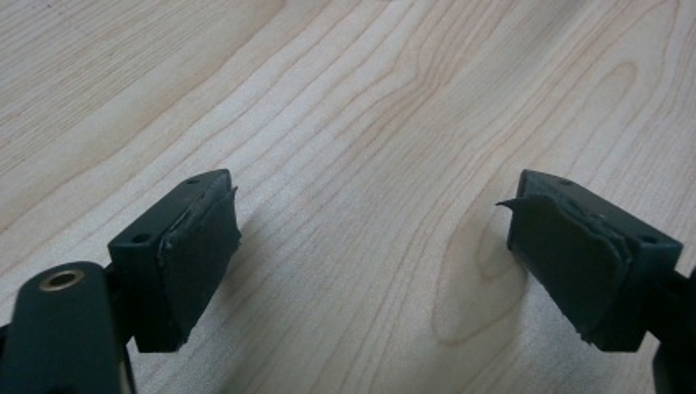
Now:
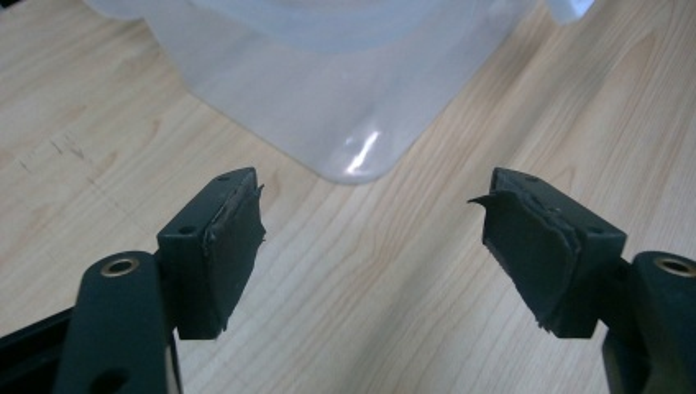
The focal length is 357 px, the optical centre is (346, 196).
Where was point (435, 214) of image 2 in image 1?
[499, 37]
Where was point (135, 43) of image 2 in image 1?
out of view
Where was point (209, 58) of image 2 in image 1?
out of view
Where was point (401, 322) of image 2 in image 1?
[457, 159]
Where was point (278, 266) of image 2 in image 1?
[282, 87]
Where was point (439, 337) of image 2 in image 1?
[510, 178]
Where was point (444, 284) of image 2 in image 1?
[514, 117]
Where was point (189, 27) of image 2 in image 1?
out of view
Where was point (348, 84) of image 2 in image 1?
out of view
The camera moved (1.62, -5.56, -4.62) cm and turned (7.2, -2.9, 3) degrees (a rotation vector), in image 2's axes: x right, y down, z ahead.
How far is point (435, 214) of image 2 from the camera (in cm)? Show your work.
Same point in image 1: (499, 37)
Lens distortion: small
Corrected for the turn = (499, 37) rotated by (-7.2, 2.9, -3) degrees = (506, 77)
Shift in y = 77 - 214 = -137 px
Pixels from centre = 77 - 196 = -119 px
Depth = (focal length * move down - pixels from centre * move ahead) / shift = (357 * (-5.56) - (-119) * (-4.62)) / (-137) = (-1984.92 - 549.78) / (-137) = -2534.7 / (-137) = 18.5 cm
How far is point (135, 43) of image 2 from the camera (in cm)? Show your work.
Same point in image 1: out of view, so can't triangulate
Depth: about 28.2 cm
